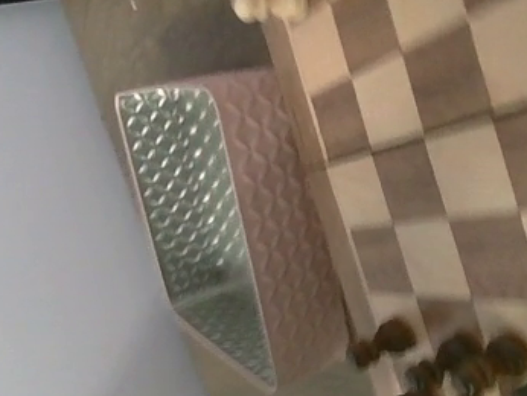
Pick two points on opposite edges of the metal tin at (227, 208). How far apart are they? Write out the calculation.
Actual size ~ 16.6 cm
Endpoints: (189, 78), (279, 384)
Size in pixels = sqrt((279 - 189)**2 + (384 - 78)**2) = 319 px
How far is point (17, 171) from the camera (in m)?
0.674
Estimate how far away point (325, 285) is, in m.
0.326
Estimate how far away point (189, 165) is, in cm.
45.2
